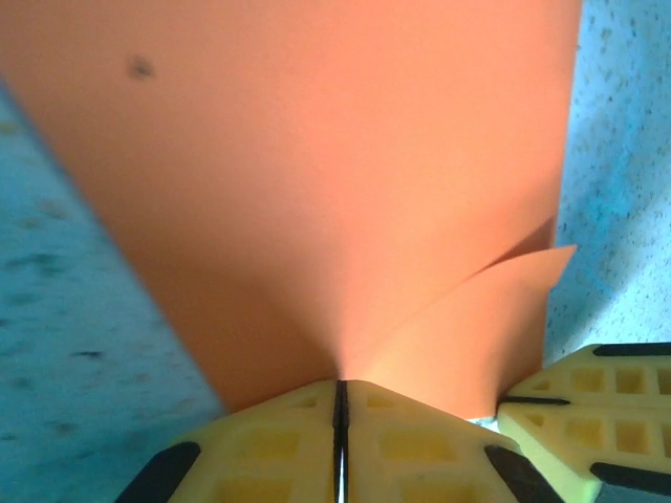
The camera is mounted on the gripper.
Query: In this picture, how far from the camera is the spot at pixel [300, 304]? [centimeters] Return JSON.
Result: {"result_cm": 7.8}
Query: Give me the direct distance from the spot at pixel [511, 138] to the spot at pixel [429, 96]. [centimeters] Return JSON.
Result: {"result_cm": 3.1}
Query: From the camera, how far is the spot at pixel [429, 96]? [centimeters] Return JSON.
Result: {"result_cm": 8.0}
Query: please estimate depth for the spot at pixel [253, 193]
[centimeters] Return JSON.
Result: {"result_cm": 6.5}
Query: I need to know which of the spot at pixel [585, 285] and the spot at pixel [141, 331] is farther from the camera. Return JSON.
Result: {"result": "spot at pixel [585, 285]"}
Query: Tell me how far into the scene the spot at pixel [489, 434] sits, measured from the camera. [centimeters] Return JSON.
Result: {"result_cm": 6.6}
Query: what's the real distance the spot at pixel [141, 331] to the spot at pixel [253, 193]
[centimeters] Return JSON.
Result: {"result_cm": 2.8}
